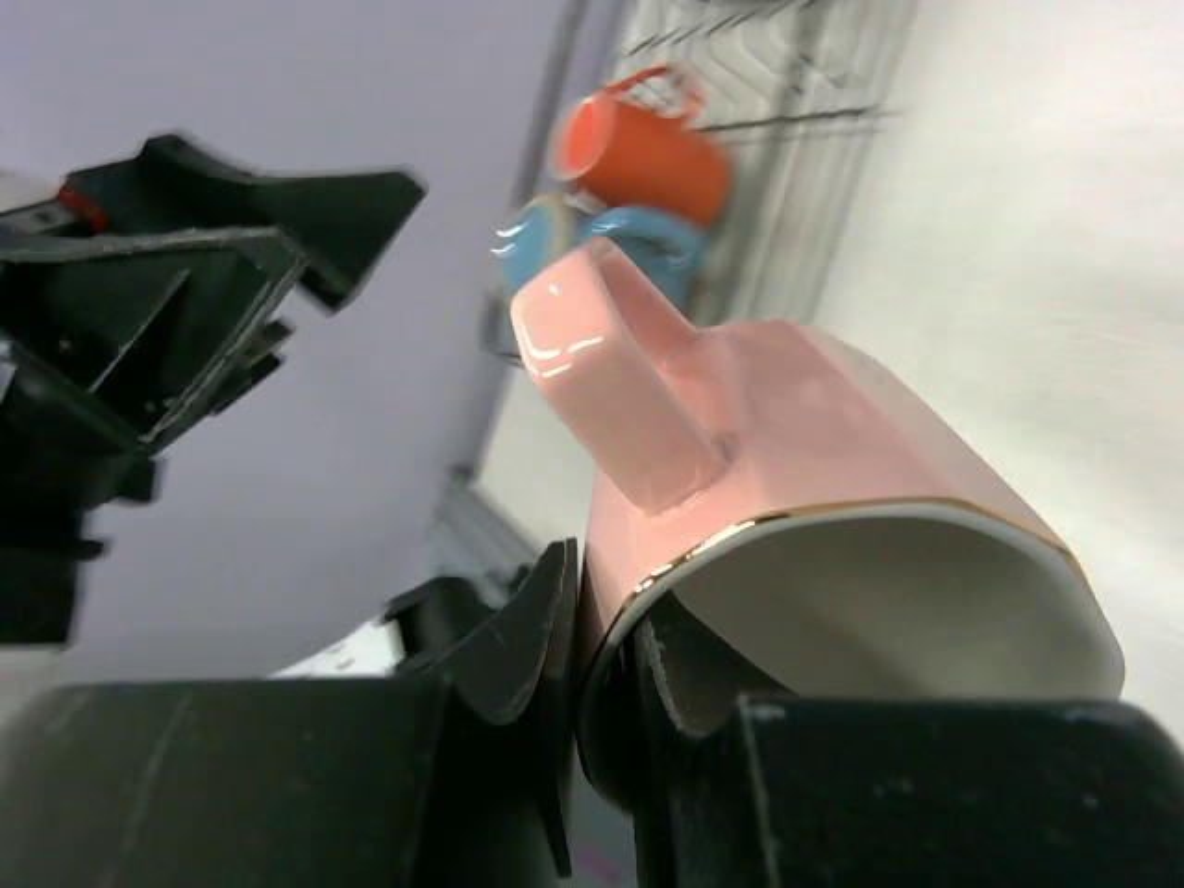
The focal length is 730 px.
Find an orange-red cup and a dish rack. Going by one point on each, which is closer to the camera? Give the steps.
Orange-red cup: pixel (618, 148), depth ≈ 46.3 cm
Dish rack: pixel (790, 73), depth ≈ 51.7 cm
Comparison: 46.3 < 51.7
Closer to the camera: orange-red cup
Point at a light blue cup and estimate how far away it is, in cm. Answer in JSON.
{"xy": [663, 245], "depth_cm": 47.4}
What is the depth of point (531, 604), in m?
0.112
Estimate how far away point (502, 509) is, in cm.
74.1
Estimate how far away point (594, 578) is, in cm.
11.3
